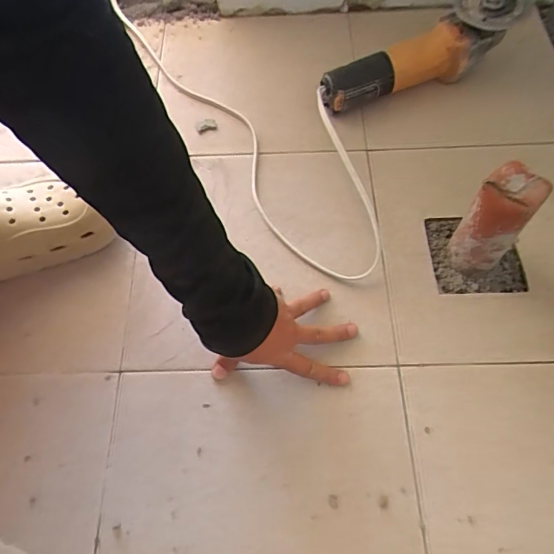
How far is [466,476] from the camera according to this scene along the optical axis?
0.428 m

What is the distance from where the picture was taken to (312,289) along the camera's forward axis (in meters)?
0.519

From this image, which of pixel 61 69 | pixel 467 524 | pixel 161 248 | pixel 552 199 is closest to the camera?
pixel 61 69

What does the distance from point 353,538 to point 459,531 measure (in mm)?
96

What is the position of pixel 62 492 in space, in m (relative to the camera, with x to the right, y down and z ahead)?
(-0.207, 0.208, 0.425)

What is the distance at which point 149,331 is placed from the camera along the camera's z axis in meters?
0.503

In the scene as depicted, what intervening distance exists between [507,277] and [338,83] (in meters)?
0.326

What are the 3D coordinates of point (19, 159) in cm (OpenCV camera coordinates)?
(-35.7, -16.4, 61.8)

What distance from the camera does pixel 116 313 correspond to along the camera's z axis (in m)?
0.513

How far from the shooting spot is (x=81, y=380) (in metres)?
0.478

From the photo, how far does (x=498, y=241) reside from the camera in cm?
47.2

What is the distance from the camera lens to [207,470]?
17.09 inches

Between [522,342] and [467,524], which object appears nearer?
[467,524]

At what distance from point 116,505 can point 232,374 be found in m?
0.164

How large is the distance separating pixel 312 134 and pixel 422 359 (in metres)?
0.332

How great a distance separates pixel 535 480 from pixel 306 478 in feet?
0.701

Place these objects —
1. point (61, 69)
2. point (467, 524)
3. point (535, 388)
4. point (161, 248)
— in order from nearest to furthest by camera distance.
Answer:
point (61, 69) → point (161, 248) → point (467, 524) → point (535, 388)

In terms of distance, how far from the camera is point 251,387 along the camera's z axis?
1.545 ft

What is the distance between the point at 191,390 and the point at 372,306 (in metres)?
0.218

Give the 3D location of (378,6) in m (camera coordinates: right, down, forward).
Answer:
(0.157, -0.420, 0.714)

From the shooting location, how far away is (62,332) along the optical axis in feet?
1.645

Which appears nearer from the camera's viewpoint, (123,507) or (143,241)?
(143,241)

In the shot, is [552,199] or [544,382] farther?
[552,199]
